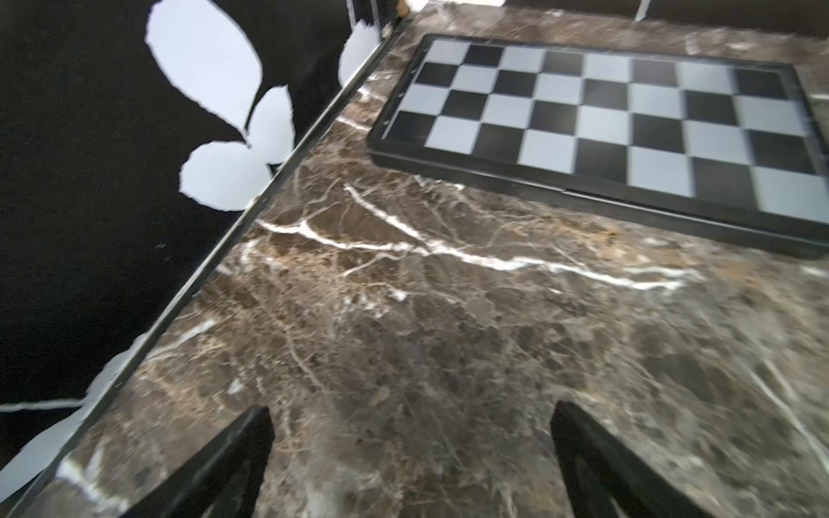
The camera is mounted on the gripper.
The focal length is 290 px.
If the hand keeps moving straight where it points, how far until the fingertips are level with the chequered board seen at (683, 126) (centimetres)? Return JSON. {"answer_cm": 13.8}
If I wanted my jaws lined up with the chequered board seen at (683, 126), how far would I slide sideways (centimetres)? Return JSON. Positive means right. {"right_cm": 17.8}
